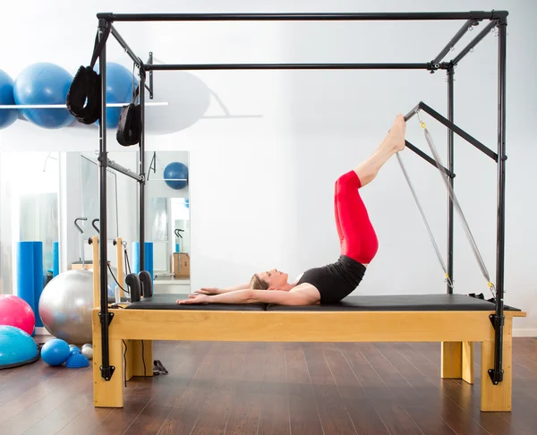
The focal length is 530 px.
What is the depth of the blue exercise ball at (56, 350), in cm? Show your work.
Edge pixels: (40, 352), (71, 352)
Actual span ≈ 19.7 cm
Apparent span = 71 - 40 = 31 px
Distance from the camera = focal length · actual span / apparent span = 530 · 19.7 / 31 = 336.8 cm
